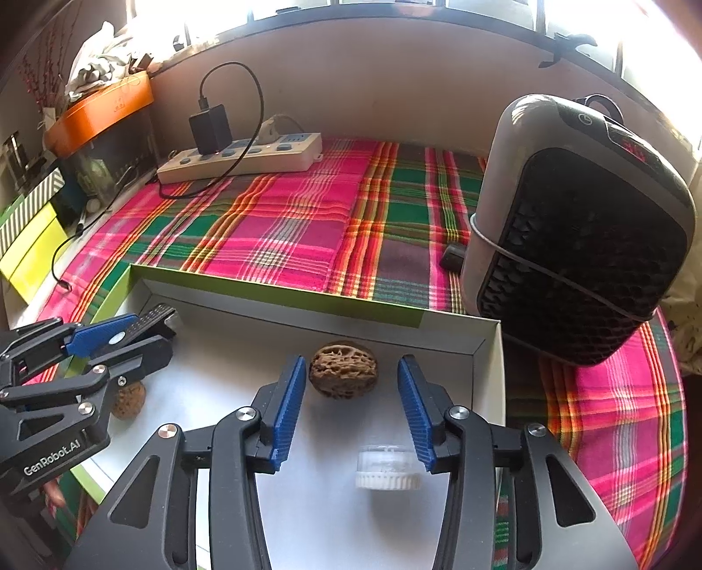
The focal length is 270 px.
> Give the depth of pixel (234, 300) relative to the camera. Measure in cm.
15
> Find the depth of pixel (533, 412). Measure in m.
0.11
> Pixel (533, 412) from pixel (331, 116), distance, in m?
0.41
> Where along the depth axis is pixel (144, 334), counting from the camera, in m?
0.13
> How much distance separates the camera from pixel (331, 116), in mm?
335
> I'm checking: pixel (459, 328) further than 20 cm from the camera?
No
